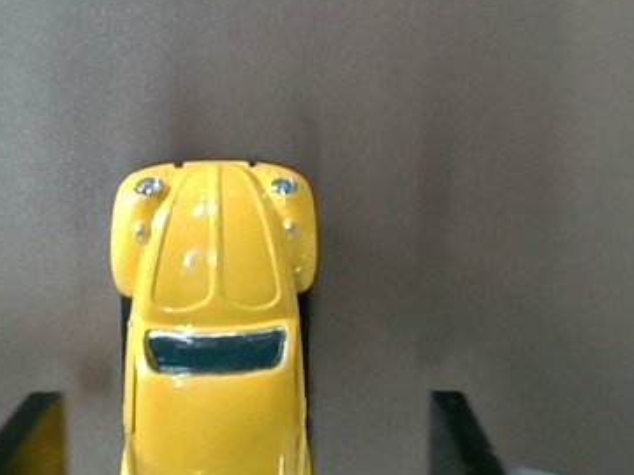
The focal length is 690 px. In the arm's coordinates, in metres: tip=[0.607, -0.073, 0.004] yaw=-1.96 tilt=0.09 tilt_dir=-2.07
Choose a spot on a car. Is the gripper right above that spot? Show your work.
Car: pixel (217, 366)
Spot straight below the gripper: (247, 409)
Offset right in the picture ≈ -0.006 m
Offset up in the picture ≈ 0.020 m
Picture right, in the arm's axes = (cos(yaw), sin(yaw)) = (cos(-1.96), sin(-1.96)) = (-0.379, -0.925)
Picture up, in the arm's axes = (-sin(yaw), cos(yaw)) = (0.925, -0.379)
Move = offset right × picture right + offset up × picture up = -0.006 × (-0.379, -0.925) + 0.020 × (0.925, -0.379) = (0.021, -0.002) m
New position = tip + move = (0.607, -0.073) + (0.021, -0.002) = (0.628, -0.075) m
Length of the move = √(0.021² + (-0.002)²) = 0.021 m
Lined up (within 0.02 m)? 0.021 ≥ 0.02, so no
